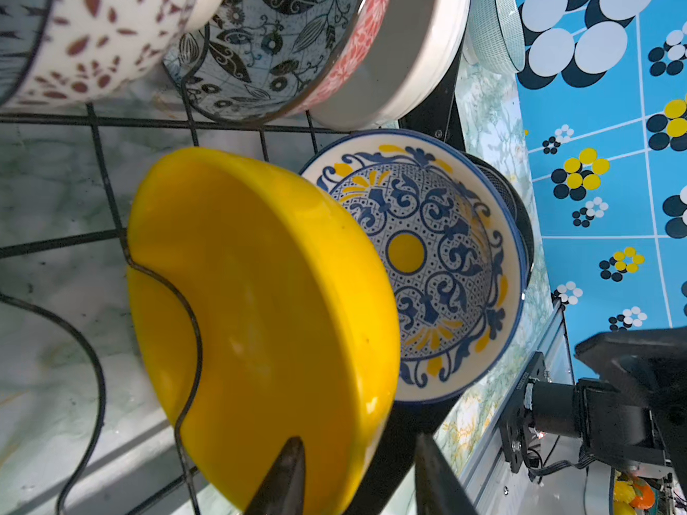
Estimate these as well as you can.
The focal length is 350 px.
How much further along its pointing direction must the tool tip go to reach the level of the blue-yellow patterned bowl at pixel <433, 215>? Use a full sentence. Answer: Ignoring sideways offset, the blue-yellow patterned bowl at pixel <433, 215> is ahead of the fingertips along the approach axis by 11.9 centimetres.
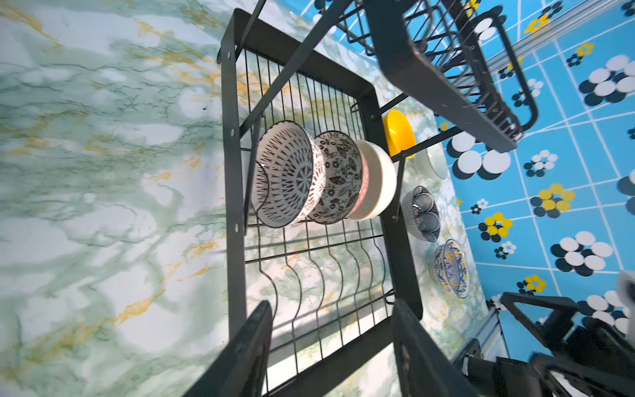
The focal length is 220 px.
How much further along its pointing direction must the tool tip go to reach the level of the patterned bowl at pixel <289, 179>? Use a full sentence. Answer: Ignoring sideways offset, the patterned bowl at pixel <289, 179> is ahead of the fingertips along the approach axis by 18.5 centimetres.
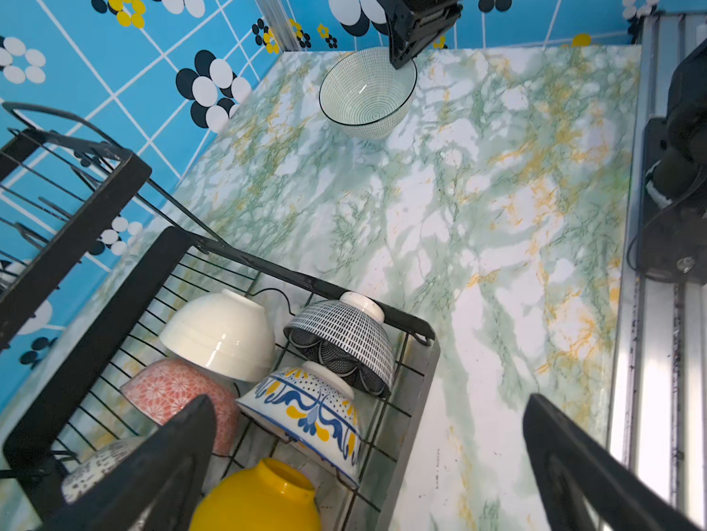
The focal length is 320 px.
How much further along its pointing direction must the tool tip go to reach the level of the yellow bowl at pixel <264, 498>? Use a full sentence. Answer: Ignoring sideways offset, the yellow bowl at pixel <264, 498> is ahead of the fingertips along the approach axis by 6.1 centimetres.
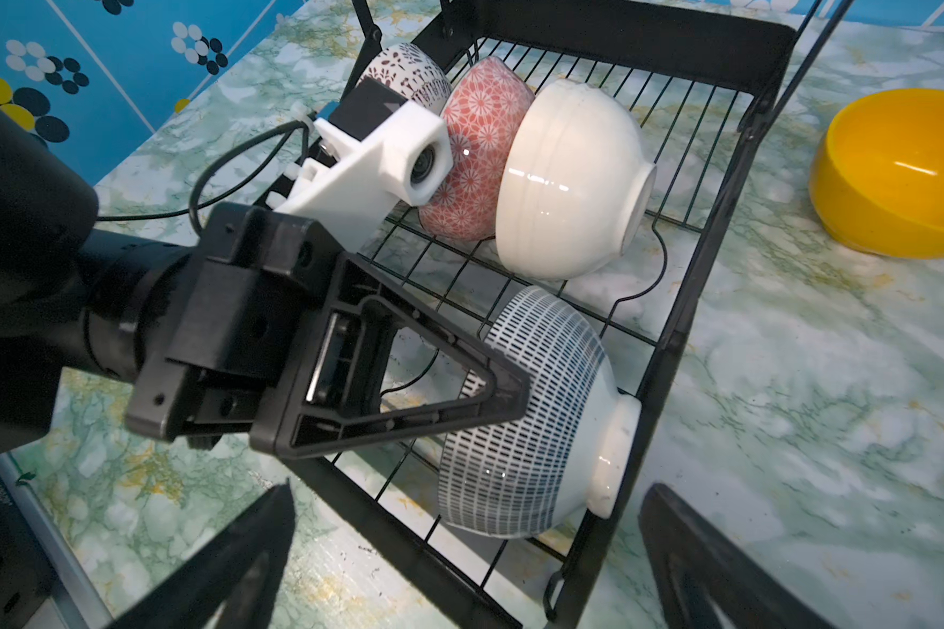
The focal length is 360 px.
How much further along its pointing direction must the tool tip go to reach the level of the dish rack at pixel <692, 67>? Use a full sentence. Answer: Ignoring sideways offset, the dish rack at pixel <692, 67> is ahead of the fingertips along the approach axis by 30.3 centimetres.
